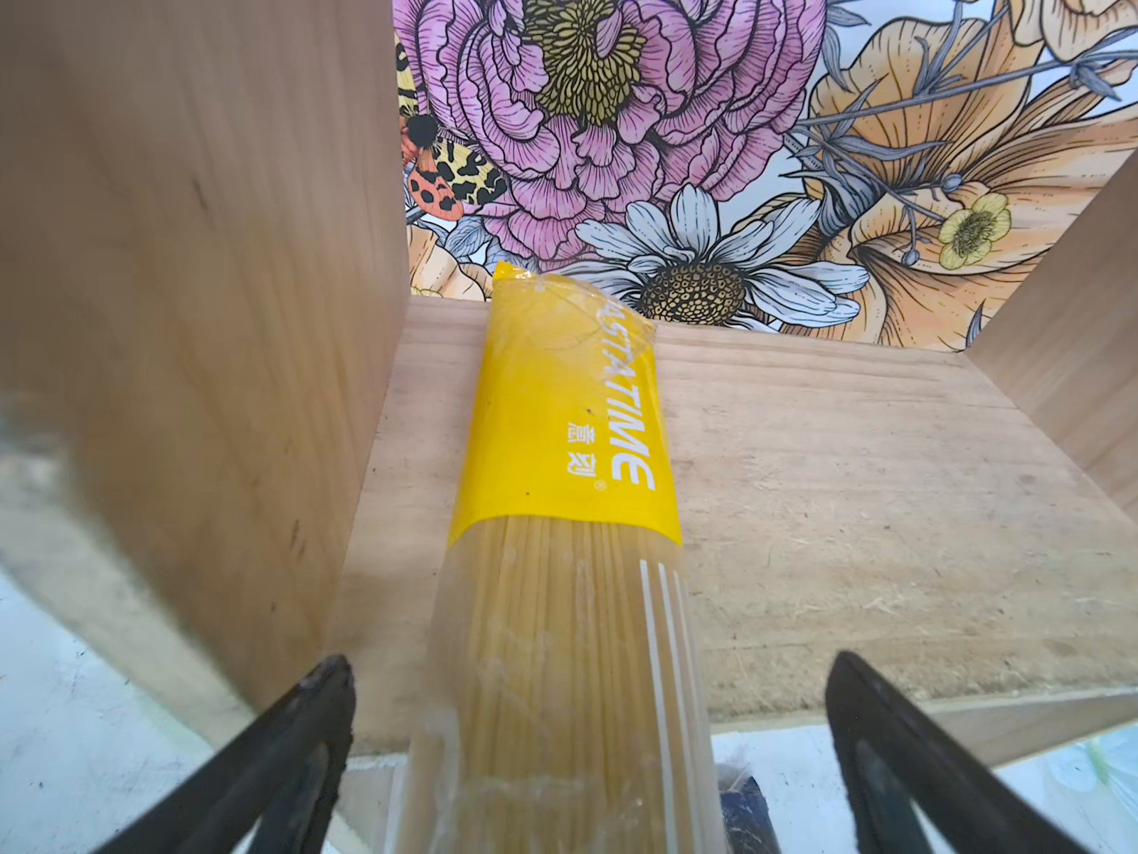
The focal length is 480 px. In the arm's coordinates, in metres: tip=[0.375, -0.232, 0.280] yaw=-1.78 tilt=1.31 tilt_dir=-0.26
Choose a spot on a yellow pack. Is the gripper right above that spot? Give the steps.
Yellow pack: at (562, 429)
Where the gripper would land: (573, 717)
Error right in the picture ≈ -0.005 m
Error up in the picture ≈ 0.084 m
Picture right, in the arm's axes = (cos(yaw), sin(yaw)) = (cos(-1.78), sin(-1.78)) = (-0.208, -0.978)
Picture up, in the arm's axes = (-sin(yaw), cos(yaw)) = (0.978, -0.208)
Move = error right × picture right + error up × picture up = -0.005 × (-0.208, -0.978) + 0.084 × (0.978, -0.208) = (0.083, -0.013) m
Goal = tip + move = (0.375, -0.232) + (0.083, -0.013) = (0.458, -0.245) m
Distance to move = √(0.083² + (-0.013)²) = 0.084 m
Lined up (within 0.02 m)? 0.084 ≥ 0.02, so no
